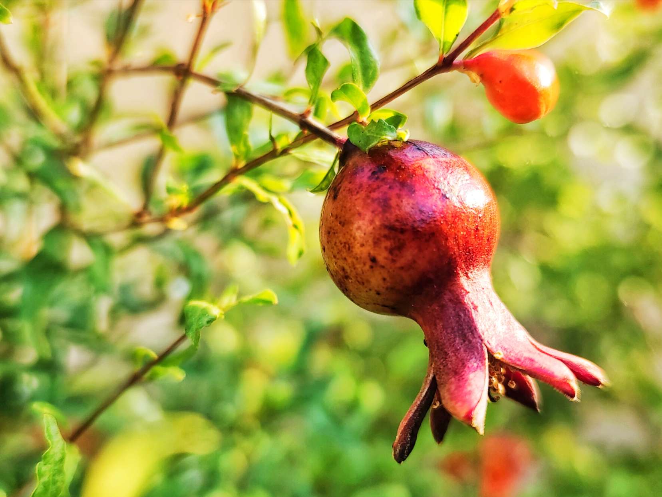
Q: how long is the thing, the pomegranate fruit near column 436, row 280
[a] 7.4 cm
[b] 15.9 cm
A: [a] 7.4 cm
Q: how long is the thing, the blurred red fruit near column 515, row 82
[a] 5.4 cm
[b] 11.7 cm
[c] 25.1 cm
[d] 2.5 cm
A: [d] 2.5 cm
Q: how long is the thing, the flower petal near column 414, row 419
[a] 2.3 cm
[b] 5.5 cm
[c] 8.6 cm
[d] 3.5 cm
A: [a] 2.3 cm
Q: Can you estimate how far the blurred red fruit near column 515, row 82 is from the pomegranate fruit near column 436, row 280?
[a] 2.3 cm
[b] 4.9 cm
A: [b] 4.9 cm
Q: Distance from the green leaf near column 49, row 477 to the thin twig near column 331, row 127?
[a] 10.7 cm
[b] 17.2 cm
[c] 27.5 cm
A: [a] 10.7 cm
Q: Find the true width of the blurred red fruit near column 515, row 82.
[a] 1.6 cm
[b] 3.5 cm
A: [a] 1.6 cm
Q: please estimate depth for the pomegranate fruit near column 436, row 280
[a] 19.3 cm
[b] 9.9 cm
A: [a] 19.3 cm
